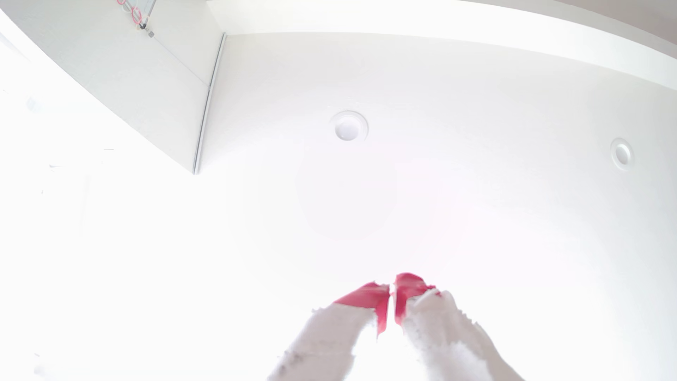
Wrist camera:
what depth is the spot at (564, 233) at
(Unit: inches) 38.2 inches
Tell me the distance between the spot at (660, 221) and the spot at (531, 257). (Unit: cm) 48.5 centimeters
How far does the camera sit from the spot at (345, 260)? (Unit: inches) 38.3 inches
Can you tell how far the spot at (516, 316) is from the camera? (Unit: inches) 36.3 inches
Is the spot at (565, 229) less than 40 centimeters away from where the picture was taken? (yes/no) no
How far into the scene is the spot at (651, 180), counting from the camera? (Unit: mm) 1001 millimeters
